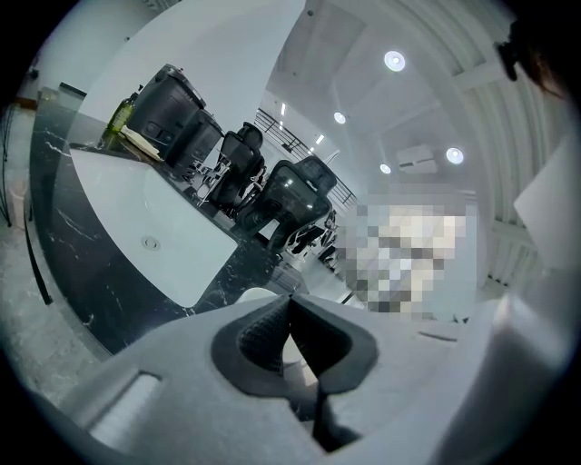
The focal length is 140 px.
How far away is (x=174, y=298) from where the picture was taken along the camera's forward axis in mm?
125

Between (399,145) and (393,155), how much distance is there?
537 mm

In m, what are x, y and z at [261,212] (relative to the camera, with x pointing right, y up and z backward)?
(-0.213, 0.135, -1.019)

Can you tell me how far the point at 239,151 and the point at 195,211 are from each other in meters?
0.967

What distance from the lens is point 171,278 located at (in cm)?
14.2

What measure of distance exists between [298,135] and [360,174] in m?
3.421

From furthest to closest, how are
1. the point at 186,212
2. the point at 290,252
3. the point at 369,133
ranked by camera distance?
the point at 369,133
the point at 290,252
the point at 186,212

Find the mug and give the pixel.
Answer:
(260, 297)

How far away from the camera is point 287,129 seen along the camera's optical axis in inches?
211.80

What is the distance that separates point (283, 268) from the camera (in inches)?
18.95

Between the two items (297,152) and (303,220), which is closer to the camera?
(303,220)

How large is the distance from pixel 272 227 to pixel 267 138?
578.1 centimetres

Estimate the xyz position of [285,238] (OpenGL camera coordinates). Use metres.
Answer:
(-0.038, -0.072, -1.133)

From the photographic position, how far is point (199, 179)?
2.001 meters

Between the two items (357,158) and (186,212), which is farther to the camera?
(357,158)

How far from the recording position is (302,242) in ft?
10.335

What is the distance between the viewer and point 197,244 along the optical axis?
250mm

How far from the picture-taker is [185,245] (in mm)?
221
